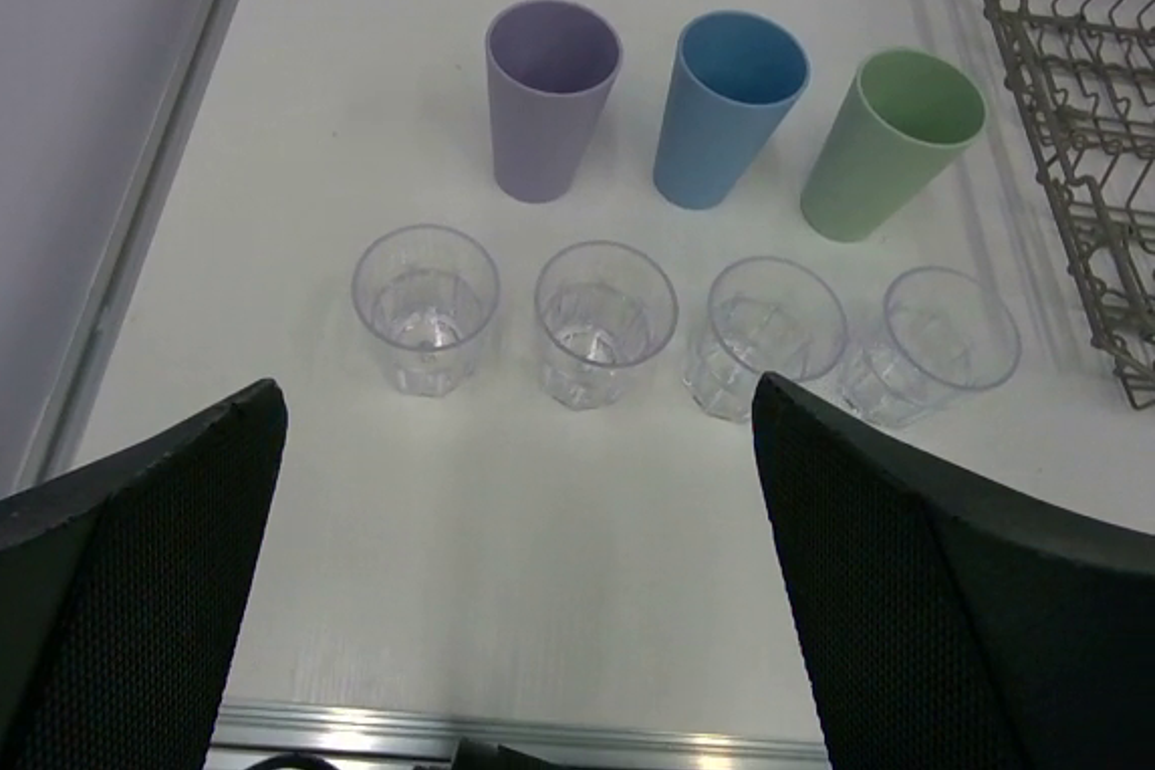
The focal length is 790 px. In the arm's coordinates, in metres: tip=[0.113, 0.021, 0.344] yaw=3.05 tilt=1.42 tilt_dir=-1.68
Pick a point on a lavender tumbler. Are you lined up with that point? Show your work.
Lavender tumbler: pixel (553, 49)
Going straight down, the gripper lands at: (464, 638)
Error right in the picture ~ 0.047 m
Error up in the picture ~ 0.361 m
Picture right, in the arm's axes = (cos(yaw), sin(yaw)) = (cos(3.05), sin(3.05)) = (-0.996, 0.091)
Picture up, in the arm's axes = (-sin(yaw), cos(yaw)) = (-0.091, -0.996)
Move = error right * picture right + error up * picture up = 0.047 * (-0.996, 0.091) + 0.361 * (-0.091, -0.996) = (-0.080, -0.355) m
New position = tip + move = (0.113, 0.021) + (-0.080, -0.355) = (0.033, -0.334) m
Length of the move = sqrt((-0.080)**2 + (-0.355)**2) = 0.364 m
Lined up (within 0.02 m)? 0.364 >= 0.02, so no
